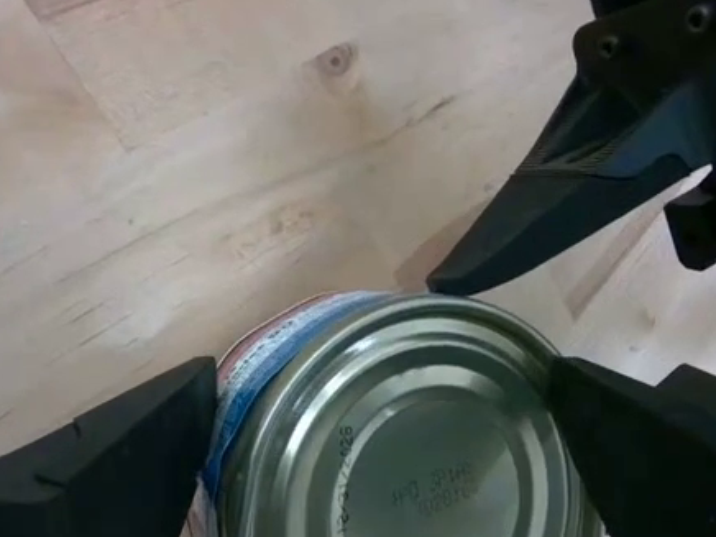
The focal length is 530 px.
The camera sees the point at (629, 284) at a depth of 23.8 cm.
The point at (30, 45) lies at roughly 11.3 cm from the camera.
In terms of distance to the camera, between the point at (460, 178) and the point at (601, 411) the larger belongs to the point at (460, 178).
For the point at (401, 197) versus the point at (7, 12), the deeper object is the point at (401, 197).
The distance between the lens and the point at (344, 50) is 15.9 cm.
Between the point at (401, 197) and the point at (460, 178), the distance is 2.7 cm.
